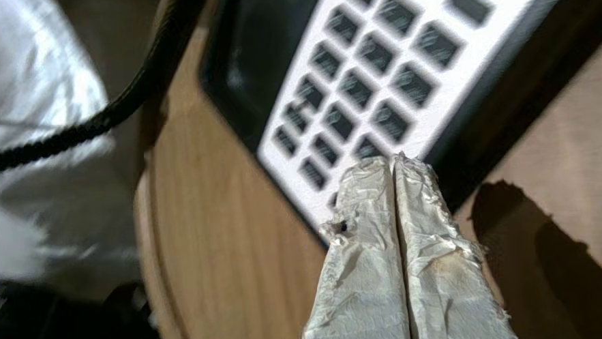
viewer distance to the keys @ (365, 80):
16.4 cm
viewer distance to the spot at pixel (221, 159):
29.9 cm
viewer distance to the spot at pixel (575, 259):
14.6 cm
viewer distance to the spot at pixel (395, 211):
10.2 cm
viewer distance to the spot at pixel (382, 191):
10.2 cm
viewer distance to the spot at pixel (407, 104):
15.0 cm
